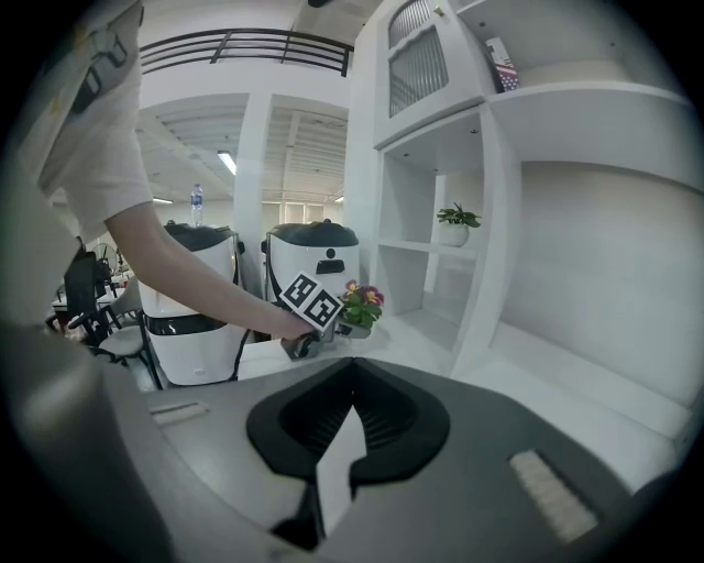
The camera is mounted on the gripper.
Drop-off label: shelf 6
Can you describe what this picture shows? A fisheye view shows a person in a white top reaching across with a gripper that has black-and-white square markers, near a flowering plant, white shelves and two white robot-like machines.
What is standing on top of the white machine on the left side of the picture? A plastic bottle
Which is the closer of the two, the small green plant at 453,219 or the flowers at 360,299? The small green plant
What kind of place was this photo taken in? An indoor room with white shelving
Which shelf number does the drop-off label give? The drop-off label gives shelf 6.
